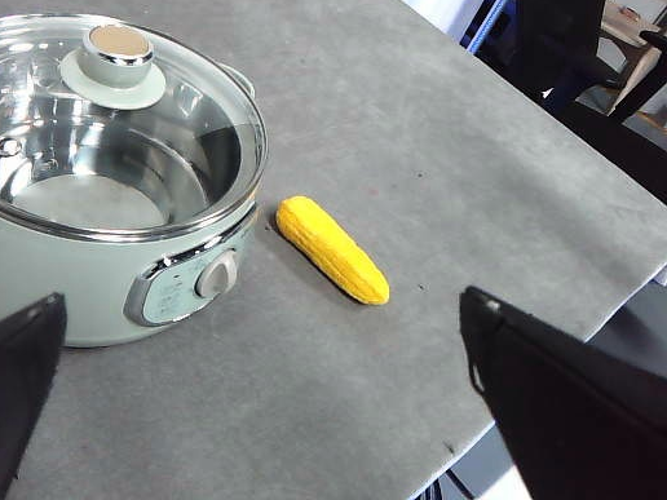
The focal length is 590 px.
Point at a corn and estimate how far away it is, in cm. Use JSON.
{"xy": [304, 222], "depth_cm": 56.0}
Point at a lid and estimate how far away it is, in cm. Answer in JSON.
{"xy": [83, 125], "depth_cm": 50.3}
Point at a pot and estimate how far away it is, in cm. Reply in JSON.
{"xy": [83, 167], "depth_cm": 52.9}
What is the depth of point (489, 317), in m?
0.118
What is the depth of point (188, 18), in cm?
84.1
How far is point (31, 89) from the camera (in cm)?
46.9
